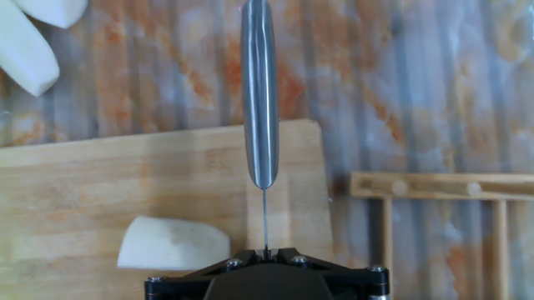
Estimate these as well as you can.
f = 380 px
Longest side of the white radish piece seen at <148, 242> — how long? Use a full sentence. The longest side of the white radish piece seen at <148, 242> is approximately 3.2 inches.
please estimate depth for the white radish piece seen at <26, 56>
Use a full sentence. Along the camera's viewing axis, the white radish piece seen at <26, 56> is 12.8 inches out.
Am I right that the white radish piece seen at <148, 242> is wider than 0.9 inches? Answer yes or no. yes
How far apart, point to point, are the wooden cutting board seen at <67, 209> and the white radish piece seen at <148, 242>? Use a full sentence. Between the wooden cutting board seen at <67, 209> and the white radish piece seen at <148, 242>, the distance is 3.6 inches.
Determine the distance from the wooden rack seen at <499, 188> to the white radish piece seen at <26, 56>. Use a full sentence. The vector from the wooden rack seen at <499, 188> to the white radish piece seen at <26, 56> has a length of 16.4 inches.
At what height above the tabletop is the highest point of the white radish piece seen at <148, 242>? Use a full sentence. Measured up from the tabletop, the highest point of the white radish piece seen at <148, 242> is at 2.1 inches.
